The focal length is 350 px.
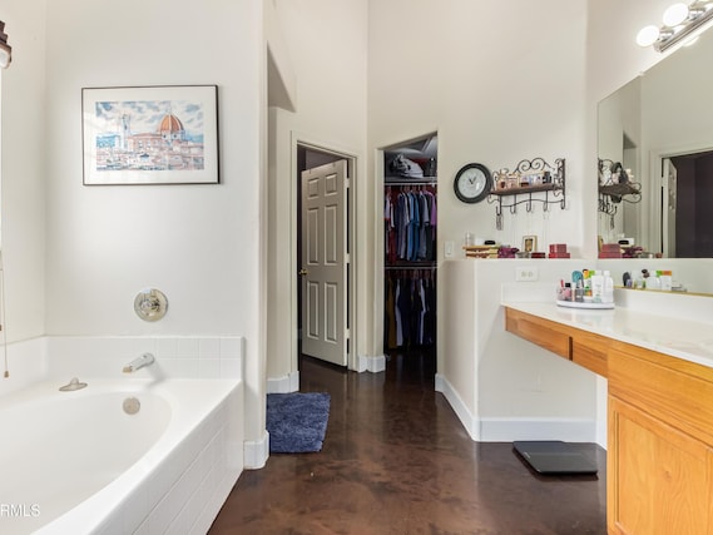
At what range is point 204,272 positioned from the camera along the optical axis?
177 cm

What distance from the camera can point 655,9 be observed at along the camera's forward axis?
66.4 inches

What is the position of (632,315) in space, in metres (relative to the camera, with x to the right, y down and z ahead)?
(1.24, 0.22, 1.59)

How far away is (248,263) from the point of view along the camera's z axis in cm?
177

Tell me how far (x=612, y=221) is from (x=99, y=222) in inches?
108

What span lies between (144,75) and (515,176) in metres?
2.28

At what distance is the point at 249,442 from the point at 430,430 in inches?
43.0

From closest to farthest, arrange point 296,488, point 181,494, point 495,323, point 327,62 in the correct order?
point 181,494 < point 296,488 < point 495,323 < point 327,62

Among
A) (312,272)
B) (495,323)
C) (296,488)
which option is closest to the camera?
(296,488)

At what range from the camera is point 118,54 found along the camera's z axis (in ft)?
5.75

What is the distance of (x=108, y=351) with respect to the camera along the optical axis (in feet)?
5.75

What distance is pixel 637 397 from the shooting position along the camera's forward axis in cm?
104

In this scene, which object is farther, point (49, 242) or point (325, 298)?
point (325, 298)

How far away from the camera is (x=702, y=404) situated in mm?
831

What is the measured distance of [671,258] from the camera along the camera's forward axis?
159 centimetres

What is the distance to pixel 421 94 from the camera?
2.95 meters

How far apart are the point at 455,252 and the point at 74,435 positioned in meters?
2.48

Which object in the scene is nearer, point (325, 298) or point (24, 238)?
point (24, 238)

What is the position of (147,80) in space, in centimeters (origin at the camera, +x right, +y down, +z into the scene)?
(-107, -95, 176)

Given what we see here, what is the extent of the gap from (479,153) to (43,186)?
2661 millimetres

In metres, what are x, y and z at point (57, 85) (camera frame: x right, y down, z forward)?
(-1.53, -0.92, 1.74)

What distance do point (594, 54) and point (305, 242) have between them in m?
2.83

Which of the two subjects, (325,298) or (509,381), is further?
(325,298)
